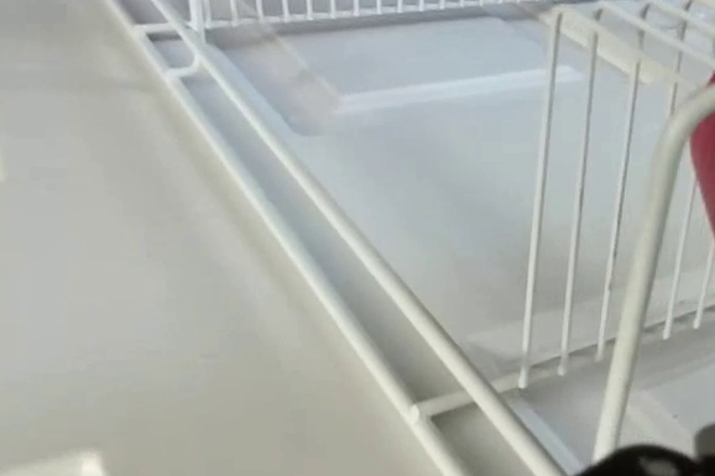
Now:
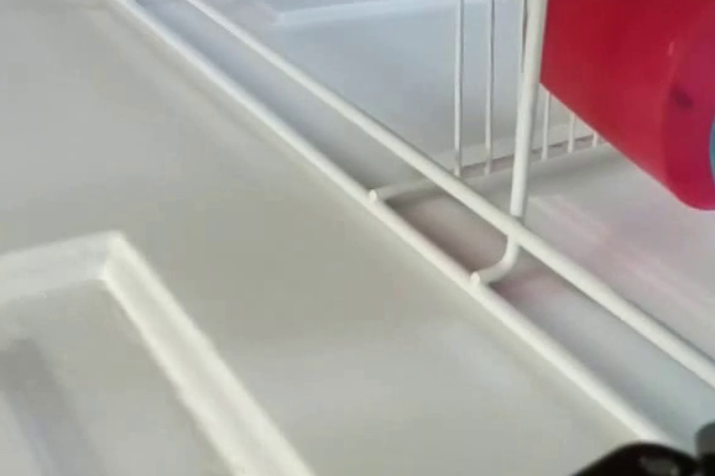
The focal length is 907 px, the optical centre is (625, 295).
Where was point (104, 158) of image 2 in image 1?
[104, 319]
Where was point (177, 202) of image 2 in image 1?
[177, 397]
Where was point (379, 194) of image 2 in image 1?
[423, 410]
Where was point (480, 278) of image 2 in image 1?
out of view
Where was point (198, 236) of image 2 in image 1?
[193, 459]
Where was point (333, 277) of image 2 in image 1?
out of view
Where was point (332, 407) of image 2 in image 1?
out of view
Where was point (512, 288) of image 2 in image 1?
out of view
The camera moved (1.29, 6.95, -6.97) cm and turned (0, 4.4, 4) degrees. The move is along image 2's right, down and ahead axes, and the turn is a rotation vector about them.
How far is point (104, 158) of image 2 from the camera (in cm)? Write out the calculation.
Same point in image 1: (104, 319)
Lens distortion: small
Without the rotation = (104, 319) rotated by (0, -4.4, -4) degrees = (10, 361)
Parallax in y = 361 − 158 = 203 px
Pixels from centre = 361 − 295 = 66 px
Depth = (focal length × move down − pixels from centre × move ahead) / parallax = (907 × 6.95 − 66 × (-6.97)) / 203 = (6303.65 − (-460.02)) / 203 = 6763.67 / 203 = 33.3 cm
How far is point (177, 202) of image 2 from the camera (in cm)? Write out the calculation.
Same point in image 1: (177, 397)
Lens distortion: small
Without the rotation = (177, 397) rotated by (0, -4.4, -4) degrees = (96, 436)
Parallax in y = 436 − 202 = 234 px
Pixels from centre = 436 − 295 = 141 px
Depth = (focal length × move down − pixels from centre × move ahead) / parallax = (907 × 6.95 − 141 × (-6.97)) / 234 = (6303.65 − (-982.77)) / 234 = 7286.42 / 234 = 31.1 cm
